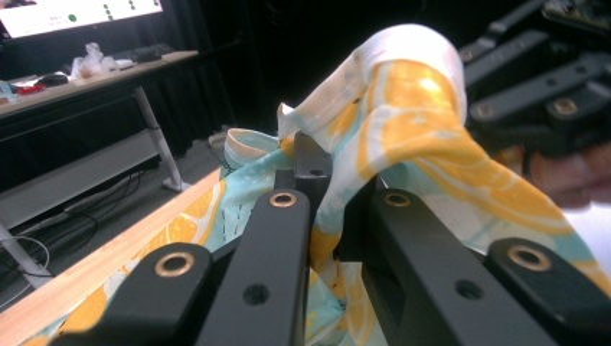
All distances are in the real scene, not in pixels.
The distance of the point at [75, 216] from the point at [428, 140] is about 7 ft.
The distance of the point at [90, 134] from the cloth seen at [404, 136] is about 6 ft.
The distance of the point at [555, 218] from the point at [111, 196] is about 7 ft.
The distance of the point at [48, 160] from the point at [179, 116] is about 3 ft.
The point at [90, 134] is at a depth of 5 ft.
